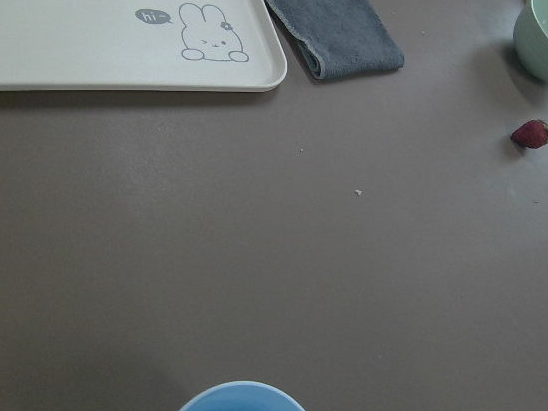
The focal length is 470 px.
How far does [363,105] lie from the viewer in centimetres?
43.7

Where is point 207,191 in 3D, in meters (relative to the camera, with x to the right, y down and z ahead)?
(-0.047, -0.010, 0.327)

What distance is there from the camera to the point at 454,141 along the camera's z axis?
0.470m

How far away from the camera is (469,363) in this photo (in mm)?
355

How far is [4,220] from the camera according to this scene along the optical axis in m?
0.264

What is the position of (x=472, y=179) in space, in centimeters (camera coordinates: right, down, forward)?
(19.5, -2.6, 45.6)

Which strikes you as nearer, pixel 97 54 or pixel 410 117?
pixel 97 54

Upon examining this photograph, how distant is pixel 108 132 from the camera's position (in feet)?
1.033

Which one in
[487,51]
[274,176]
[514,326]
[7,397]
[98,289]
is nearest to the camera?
[7,397]

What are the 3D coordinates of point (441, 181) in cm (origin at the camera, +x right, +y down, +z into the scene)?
(15.7, -2.3, 43.5)

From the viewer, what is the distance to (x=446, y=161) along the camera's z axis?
45.1 centimetres

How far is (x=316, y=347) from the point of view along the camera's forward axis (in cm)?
30.9

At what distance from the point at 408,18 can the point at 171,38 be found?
302 millimetres

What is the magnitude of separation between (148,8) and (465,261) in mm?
340

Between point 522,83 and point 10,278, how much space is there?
59.7 cm

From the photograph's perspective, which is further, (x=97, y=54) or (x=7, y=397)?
(x=97, y=54)

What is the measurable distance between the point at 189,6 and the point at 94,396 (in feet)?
1.018

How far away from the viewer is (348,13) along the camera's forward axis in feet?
1.557

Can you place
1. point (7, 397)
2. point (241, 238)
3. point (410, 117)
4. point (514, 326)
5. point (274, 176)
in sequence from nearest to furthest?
point (7, 397) < point (241, 238) < point (274, 176) < point (514, 326) < point (410, 117)

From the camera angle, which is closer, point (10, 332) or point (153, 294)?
point (10, 332)

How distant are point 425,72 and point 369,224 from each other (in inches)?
8.78

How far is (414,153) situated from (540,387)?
0.222m

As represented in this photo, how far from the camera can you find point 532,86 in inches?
23.21
